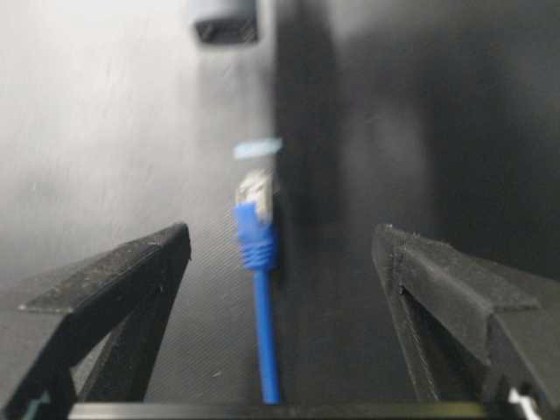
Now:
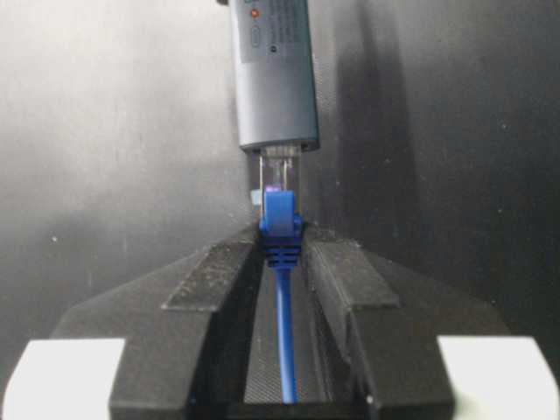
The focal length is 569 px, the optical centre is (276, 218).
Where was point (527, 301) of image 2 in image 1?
[525, 240]
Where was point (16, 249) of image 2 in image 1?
out of view
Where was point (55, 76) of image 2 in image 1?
[48, 22]
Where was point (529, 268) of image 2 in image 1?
[527, 207]
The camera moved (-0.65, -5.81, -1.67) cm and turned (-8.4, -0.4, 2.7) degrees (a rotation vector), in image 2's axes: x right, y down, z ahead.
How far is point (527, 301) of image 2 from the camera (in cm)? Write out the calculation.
In image 1: (525, 240)
Lens distortion: small
Without the rotation = (525, 240) rotated by (8.4, 0.4, -2.7) degrees = (530, 144)
Parallax in y = 144 - 301 = -157 px
Pixels from centre = 144 - 218 = -74 px
Depth = (focal length * move down - pixels from centre * move ahead) / parallax = (569 * (-5.81) - (-74) * (-1.67)) / (-157) = (-3305.89 - 123.58) / (-157) = -3429.47 / (-157) = 21.8 cm
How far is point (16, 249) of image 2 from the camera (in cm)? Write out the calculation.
In image 1: out of view, so can't triangulate
Estimated depth ≈ 25.1 cm
